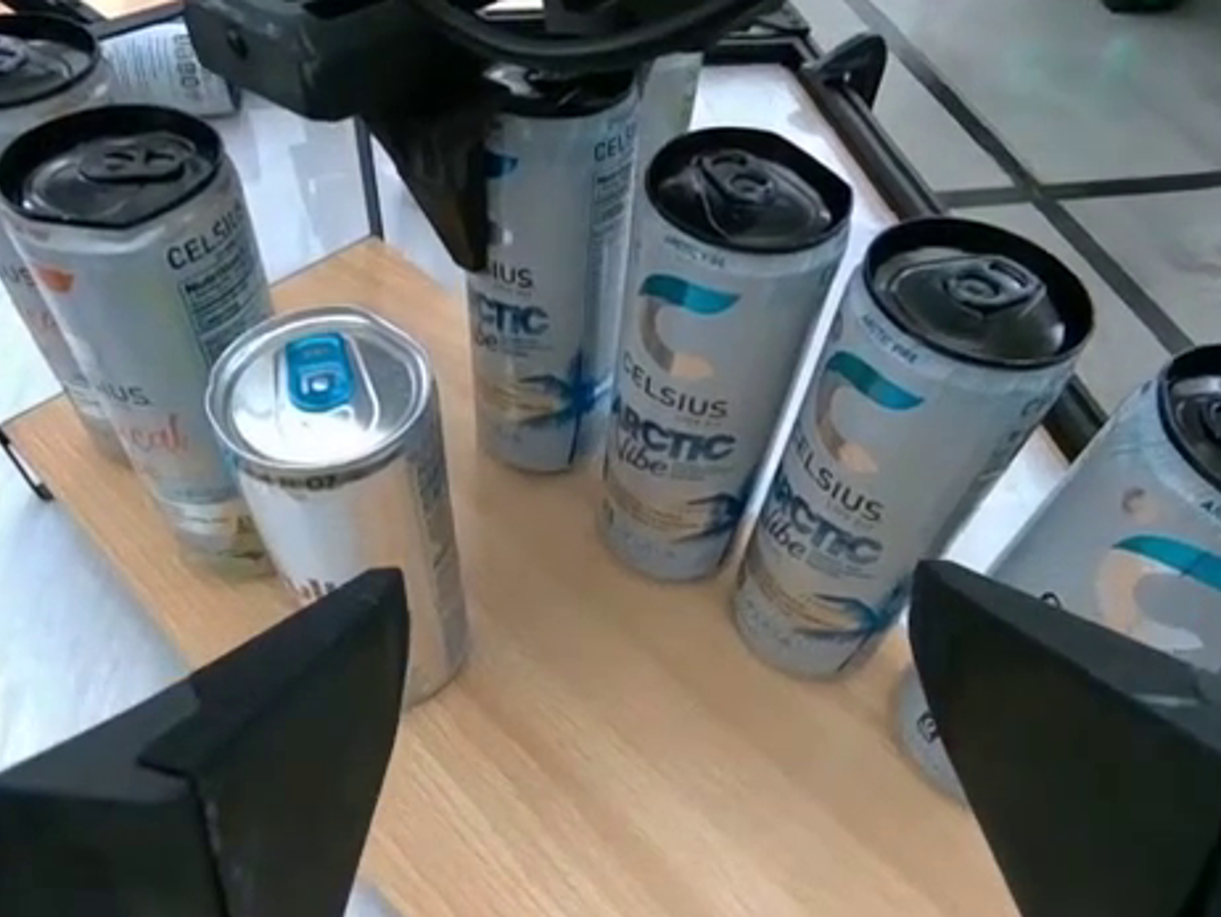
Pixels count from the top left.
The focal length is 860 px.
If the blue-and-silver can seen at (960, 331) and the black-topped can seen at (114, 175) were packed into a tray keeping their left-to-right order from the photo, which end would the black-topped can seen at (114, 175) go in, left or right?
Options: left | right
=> left
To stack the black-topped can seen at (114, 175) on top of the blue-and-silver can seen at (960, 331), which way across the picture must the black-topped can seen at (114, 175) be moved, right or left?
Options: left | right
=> right
